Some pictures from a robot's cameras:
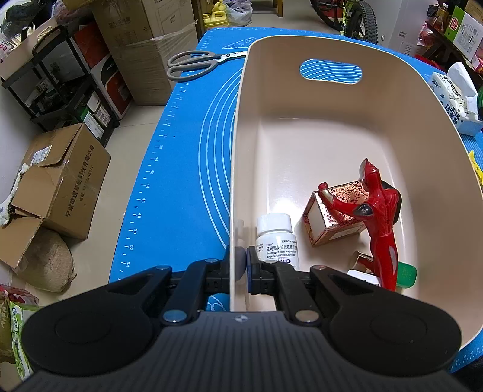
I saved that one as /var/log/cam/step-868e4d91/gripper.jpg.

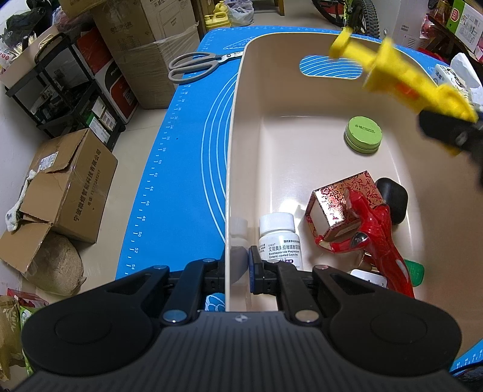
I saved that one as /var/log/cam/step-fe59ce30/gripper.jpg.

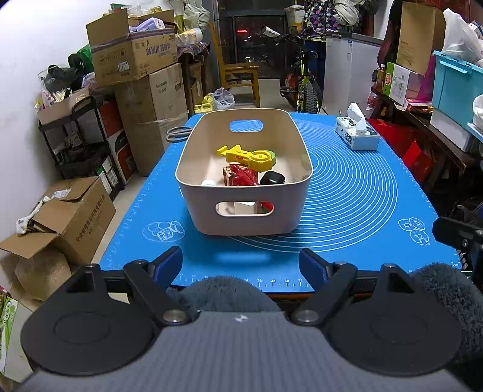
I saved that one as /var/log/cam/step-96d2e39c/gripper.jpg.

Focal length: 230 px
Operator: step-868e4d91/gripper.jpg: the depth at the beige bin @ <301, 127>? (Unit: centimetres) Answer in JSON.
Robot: {"estimate_cm": 28.3}
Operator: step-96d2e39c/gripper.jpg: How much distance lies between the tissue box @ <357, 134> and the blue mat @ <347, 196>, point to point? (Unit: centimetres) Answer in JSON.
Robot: {"estimate_cm": 23.1}
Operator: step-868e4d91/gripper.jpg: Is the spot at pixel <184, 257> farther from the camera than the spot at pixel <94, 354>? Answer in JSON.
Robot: {"estimate": true}
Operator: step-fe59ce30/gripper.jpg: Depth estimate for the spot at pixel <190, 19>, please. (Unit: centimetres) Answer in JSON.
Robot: {"estimate_cm": 80.8}
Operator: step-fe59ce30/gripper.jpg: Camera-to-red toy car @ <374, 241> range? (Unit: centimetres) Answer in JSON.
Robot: {"estimate_cm": 14.2}
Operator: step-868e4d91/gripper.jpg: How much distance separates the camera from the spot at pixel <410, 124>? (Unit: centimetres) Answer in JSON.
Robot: {"estimate_cm": 20.4}
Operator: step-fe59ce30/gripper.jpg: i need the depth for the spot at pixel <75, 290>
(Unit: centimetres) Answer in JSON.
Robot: {"estimate_cm": 65.5}
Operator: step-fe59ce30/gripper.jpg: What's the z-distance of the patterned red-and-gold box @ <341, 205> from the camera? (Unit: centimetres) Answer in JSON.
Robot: {"estimate_cm": 16.7}
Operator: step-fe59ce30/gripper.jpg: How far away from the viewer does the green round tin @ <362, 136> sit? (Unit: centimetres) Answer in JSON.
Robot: {"estimate_cm": 24.0}
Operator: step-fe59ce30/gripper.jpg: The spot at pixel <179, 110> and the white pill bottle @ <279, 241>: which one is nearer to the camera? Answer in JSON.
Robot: {"estimate": "white pill bottle @ <279, 241>"}
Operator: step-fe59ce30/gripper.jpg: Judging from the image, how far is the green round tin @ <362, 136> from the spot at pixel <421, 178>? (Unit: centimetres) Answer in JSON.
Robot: {"estimate_cm": 9.0}
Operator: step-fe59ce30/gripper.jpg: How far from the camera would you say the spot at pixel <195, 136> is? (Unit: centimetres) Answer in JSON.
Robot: {"estimate_cm": 29.3}
